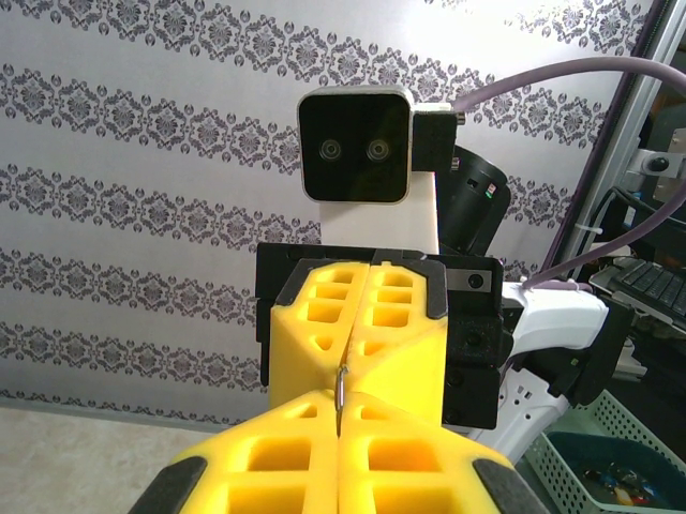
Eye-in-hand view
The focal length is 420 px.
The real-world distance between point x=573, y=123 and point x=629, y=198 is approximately 14 centimetres.
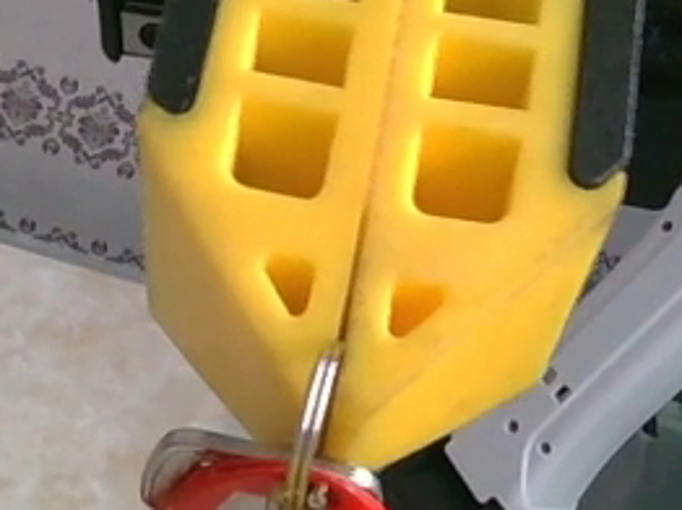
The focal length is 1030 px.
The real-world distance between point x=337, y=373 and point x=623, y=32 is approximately 5 centimetres.
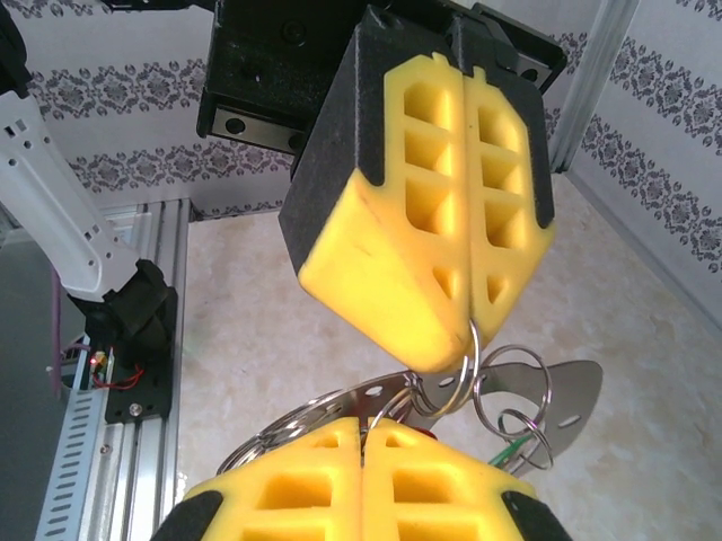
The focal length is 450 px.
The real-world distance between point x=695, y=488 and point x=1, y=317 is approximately 88 centimetres.
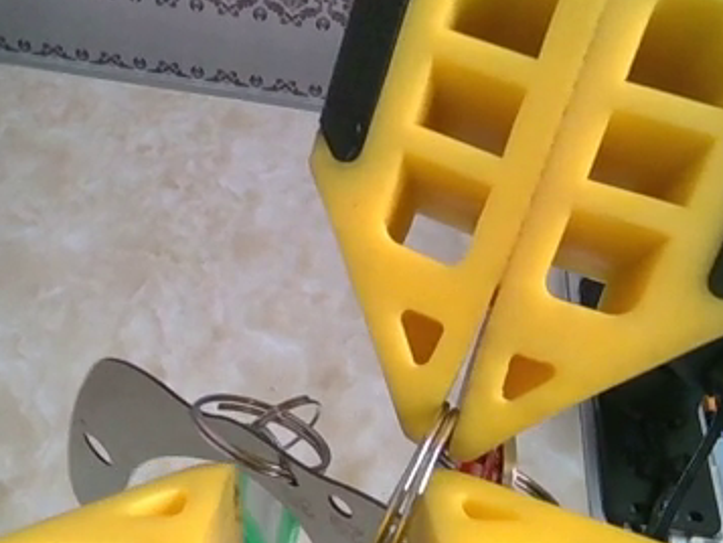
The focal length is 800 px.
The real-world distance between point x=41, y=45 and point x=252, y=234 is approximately 35 centimetres.
